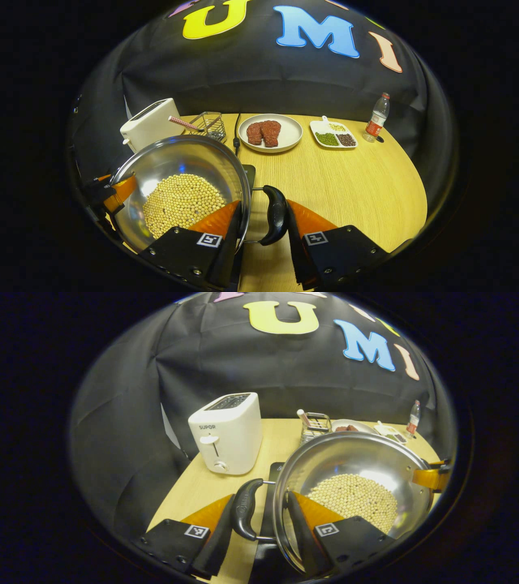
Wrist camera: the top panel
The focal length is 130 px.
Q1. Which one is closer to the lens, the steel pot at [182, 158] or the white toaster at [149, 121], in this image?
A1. steel pot

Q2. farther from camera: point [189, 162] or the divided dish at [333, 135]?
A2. divided dish at [333, 135]

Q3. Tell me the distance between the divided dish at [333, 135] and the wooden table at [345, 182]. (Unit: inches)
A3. 7.9

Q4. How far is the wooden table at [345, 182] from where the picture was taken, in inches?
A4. 10.4

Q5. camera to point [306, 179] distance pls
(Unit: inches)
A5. 11.4

